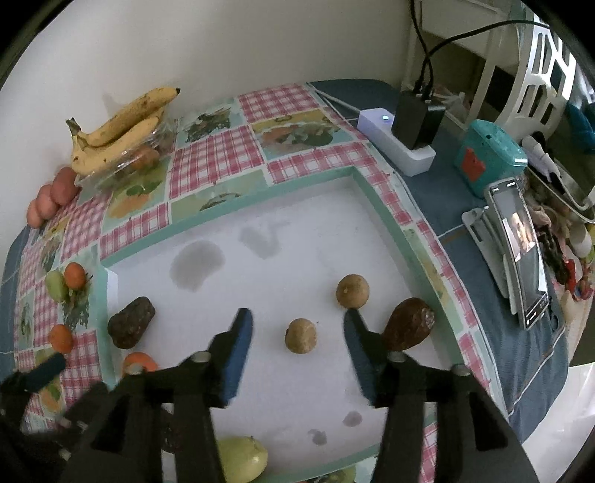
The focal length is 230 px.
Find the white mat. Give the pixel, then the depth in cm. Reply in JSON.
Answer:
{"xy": [298, 230], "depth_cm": 21.3}

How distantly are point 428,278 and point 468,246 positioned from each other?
0.100 metres

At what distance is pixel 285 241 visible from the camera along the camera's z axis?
0.687 ft

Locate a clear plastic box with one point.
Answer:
[130, 164]

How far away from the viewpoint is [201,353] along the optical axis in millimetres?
74

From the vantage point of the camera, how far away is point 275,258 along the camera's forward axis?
20.3cm

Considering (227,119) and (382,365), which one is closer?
(382,365)

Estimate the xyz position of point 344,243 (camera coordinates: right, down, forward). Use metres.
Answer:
(0.044, -0.010, 0.205)

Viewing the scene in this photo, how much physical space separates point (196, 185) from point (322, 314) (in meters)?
0.204

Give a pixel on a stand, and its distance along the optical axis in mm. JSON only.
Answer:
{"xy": [491, 259], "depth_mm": 186}

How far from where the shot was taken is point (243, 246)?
21.0 cm

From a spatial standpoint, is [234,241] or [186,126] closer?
[234,241]

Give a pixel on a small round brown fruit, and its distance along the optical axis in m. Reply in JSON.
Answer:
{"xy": [301, 335], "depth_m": 0.153}

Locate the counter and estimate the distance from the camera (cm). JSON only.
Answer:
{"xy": [457, 208], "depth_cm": 22.1}

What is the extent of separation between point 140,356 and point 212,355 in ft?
0.437

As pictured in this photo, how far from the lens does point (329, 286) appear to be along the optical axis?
189mm

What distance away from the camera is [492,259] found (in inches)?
7.30

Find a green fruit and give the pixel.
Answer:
(56, 285)

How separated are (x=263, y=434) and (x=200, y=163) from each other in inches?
12.14

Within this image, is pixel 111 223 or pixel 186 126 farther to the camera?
pixel 186 126

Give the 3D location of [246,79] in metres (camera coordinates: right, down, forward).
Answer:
(-0.097, -0.340, 0.337)

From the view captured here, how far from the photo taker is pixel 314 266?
0.647ft

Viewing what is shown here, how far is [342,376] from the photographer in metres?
0.157
